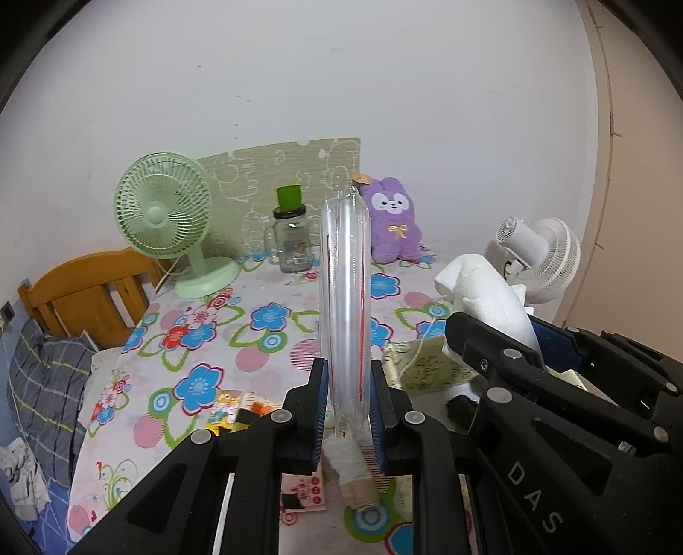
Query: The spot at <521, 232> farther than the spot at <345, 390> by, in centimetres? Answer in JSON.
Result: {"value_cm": 49.4}
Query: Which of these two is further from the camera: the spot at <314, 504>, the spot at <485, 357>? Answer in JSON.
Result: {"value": "spot at <314, 504>"}
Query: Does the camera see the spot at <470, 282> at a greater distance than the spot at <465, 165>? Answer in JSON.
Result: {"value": false}
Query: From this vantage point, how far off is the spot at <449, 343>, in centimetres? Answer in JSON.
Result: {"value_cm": 11.8}
